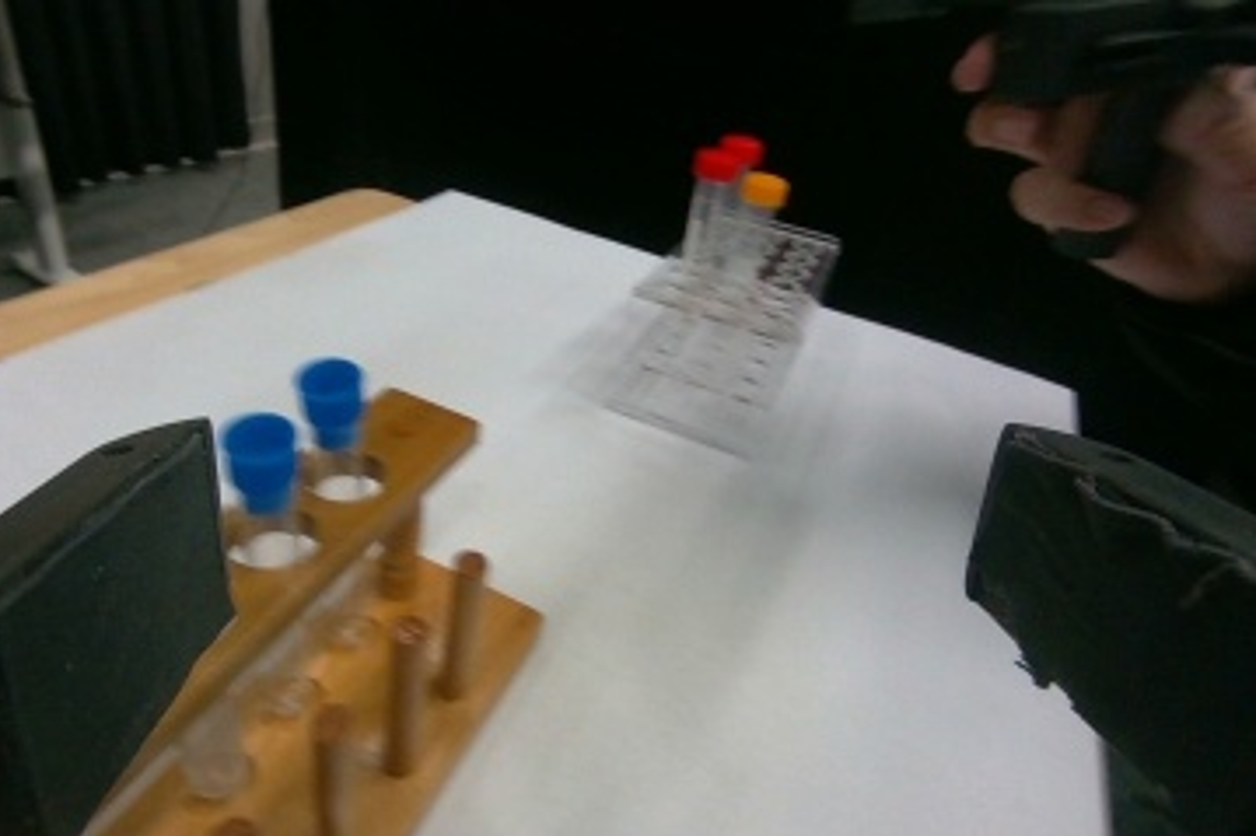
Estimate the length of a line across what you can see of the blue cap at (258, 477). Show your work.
Real size ≈ 2.1 cm
Edges: (258, 414), (258, 512)
Apparent size = 512 − 414 = 98 px
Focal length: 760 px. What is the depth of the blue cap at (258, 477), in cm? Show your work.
Distance = focal length × real size ÷ apparent size = 760 × 2.1 ÷ 98 = 16.3 cm
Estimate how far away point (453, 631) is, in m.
0.219
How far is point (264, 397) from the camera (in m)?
0.387
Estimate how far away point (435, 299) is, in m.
0.499
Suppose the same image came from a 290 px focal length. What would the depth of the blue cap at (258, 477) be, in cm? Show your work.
Distance = focal length × real size ÷ apparent size = 290 × 2.1 ÷ 98 = 6.2 cm
